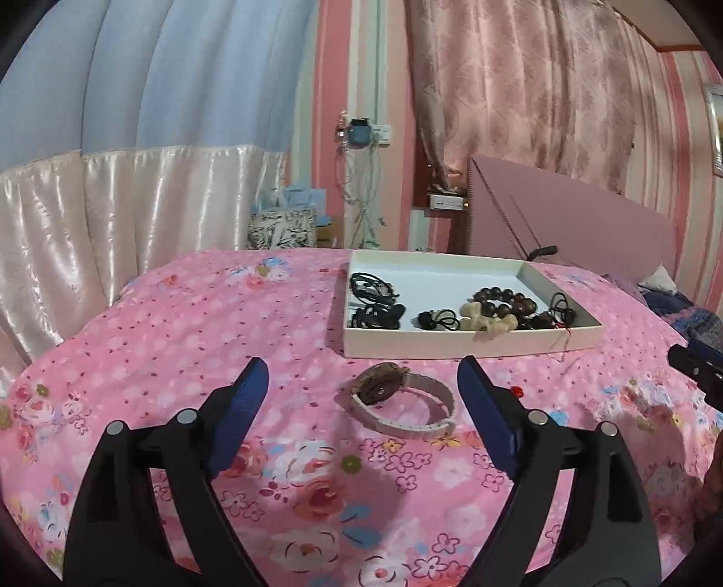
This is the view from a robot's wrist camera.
- When you look at this picture and think about how far things are from the camera, which would you say is nearer, pixel (287, 386) or the shallow white tray at pixel (470, 344)?
- pixel (287, 386)
- How far into the scene is the patterned bag at pixel (280, 229), counting from the camera, in centimeters?
- 76.9 cm
- Report the depth value at the pink floral bedspread at pixel (190, 325). Use centimeters.
- 27.7 cm
